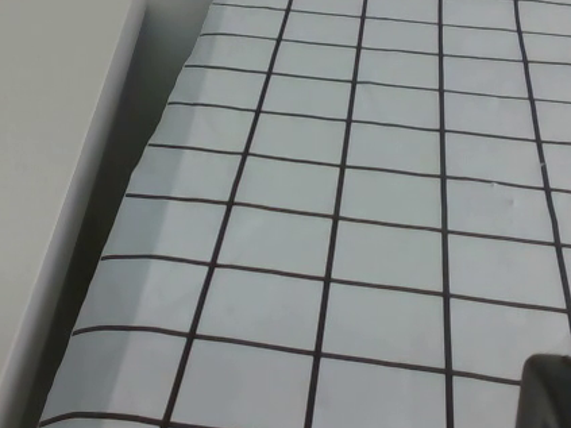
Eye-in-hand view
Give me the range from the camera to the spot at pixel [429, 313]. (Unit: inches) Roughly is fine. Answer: 13
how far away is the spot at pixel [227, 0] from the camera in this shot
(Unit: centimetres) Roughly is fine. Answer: 53
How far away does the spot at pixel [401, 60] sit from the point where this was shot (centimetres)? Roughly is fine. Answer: 47
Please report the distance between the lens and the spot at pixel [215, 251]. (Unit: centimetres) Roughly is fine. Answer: 34
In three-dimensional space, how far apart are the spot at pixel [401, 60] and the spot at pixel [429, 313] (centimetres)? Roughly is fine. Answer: 20
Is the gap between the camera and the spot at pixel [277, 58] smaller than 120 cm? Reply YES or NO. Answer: YES
